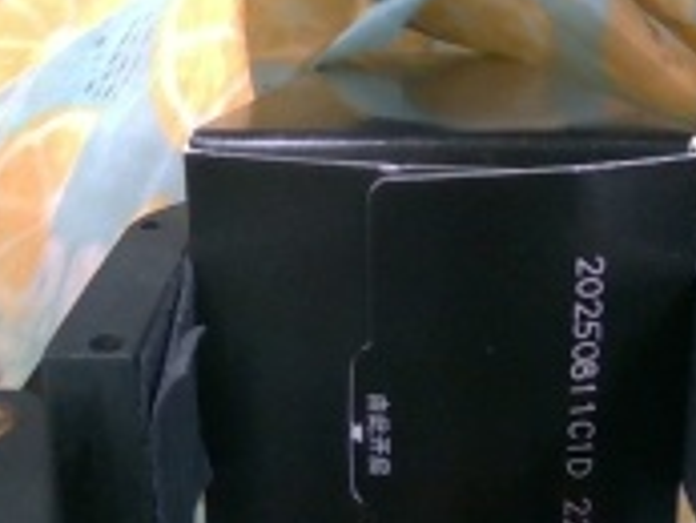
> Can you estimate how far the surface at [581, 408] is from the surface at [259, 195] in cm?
about 3.7cm
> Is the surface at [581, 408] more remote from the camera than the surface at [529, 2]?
nope
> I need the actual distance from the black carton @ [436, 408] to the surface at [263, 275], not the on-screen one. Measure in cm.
about 2.1cm
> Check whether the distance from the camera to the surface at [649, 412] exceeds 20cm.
nope
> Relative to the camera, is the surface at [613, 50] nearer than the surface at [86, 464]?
nope
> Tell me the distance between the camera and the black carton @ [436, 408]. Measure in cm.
about 8.6cm
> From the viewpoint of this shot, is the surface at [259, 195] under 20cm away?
yep
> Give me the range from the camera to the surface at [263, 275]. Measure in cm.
about 8.6cm
